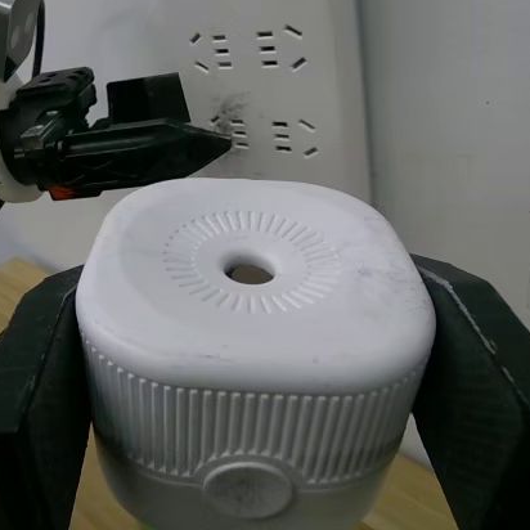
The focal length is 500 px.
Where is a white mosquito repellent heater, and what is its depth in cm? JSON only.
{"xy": [255, 314], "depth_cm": 7.2}
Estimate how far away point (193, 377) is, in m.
0.064
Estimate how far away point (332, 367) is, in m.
0.064
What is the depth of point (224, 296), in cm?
7.6
